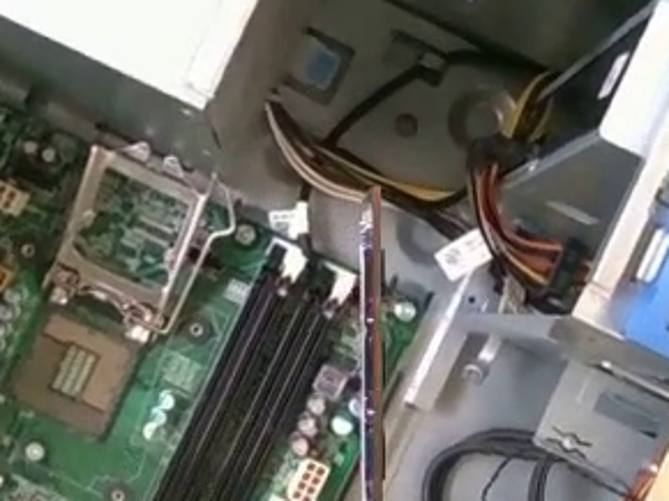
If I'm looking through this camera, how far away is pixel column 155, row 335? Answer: Approx. 0.363 metres
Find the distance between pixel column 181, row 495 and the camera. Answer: Approx. 0.357 metres
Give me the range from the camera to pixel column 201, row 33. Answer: Approx. 0.232 metres
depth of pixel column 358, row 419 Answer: Approx. 0.366 metres
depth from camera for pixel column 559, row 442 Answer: Approx. 0.332 metres
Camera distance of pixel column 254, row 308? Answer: Approx. 0.363 metres
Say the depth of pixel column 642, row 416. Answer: Approx. 0.334 metres
